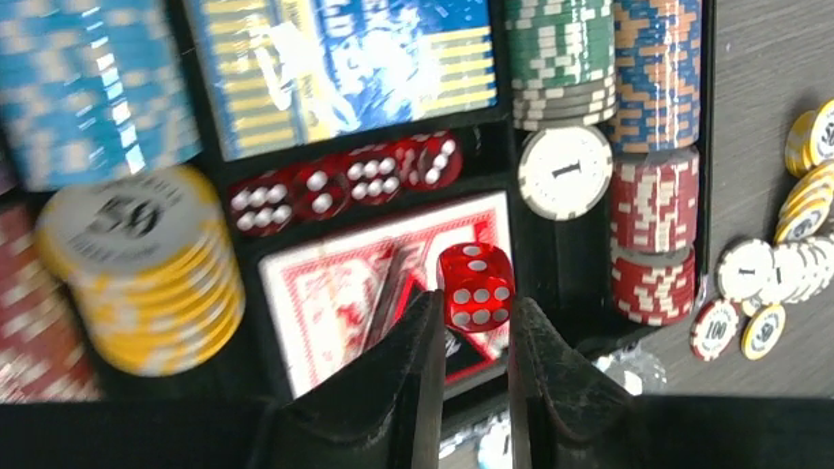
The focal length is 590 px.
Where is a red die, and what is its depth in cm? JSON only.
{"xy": [476, 274], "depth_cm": 15.0}
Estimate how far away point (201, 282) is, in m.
0.162
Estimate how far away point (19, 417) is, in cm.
3.4
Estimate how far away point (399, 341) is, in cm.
10.4
